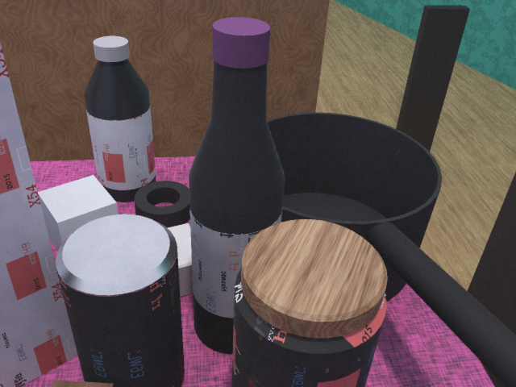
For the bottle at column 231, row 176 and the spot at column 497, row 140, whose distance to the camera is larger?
spot at column 497, row 140

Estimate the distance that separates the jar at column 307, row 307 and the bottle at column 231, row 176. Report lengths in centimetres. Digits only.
9.5

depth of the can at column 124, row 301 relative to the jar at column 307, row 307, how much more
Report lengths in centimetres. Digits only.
3.7

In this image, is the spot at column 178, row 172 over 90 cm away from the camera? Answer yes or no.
No.

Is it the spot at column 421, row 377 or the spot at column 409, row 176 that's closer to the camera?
spot at column 421, row 377

